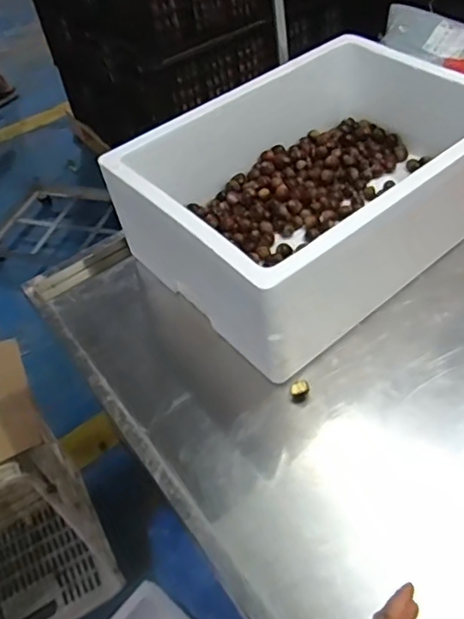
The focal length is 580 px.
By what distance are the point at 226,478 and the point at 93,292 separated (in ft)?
1.254

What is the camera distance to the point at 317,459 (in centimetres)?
68.8

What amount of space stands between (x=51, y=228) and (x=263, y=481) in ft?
6.073

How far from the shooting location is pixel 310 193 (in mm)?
930

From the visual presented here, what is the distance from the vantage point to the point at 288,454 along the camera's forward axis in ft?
2.256

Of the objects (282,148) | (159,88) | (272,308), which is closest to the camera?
(272,308)

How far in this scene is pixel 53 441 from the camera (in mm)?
1420

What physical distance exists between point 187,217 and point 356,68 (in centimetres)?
47.9

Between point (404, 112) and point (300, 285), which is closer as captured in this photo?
point (300, 285)

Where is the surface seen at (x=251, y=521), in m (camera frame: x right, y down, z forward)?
(0.022, 0.229, 0.644)

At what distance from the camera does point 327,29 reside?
76.32 inches

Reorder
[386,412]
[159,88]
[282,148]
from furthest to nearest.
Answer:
[159,88]
[282,148]
[386,412]

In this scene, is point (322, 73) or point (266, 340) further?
point (322, 73)

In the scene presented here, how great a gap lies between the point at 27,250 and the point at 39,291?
4.760 feet

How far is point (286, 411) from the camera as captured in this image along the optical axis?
0.729m

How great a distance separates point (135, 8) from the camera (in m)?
1.669

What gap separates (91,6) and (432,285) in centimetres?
159.9

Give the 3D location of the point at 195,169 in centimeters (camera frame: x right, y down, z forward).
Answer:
(-5.9, -23.1, 95.3)

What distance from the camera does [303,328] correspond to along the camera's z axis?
0.691 meters

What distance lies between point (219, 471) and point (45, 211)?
1970mm

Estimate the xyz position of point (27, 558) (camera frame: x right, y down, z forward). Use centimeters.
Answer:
(-49.7, 60.7, 149.4)

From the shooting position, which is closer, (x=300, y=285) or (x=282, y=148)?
(x=300, y=285)

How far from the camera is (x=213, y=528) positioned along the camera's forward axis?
0.634 meters
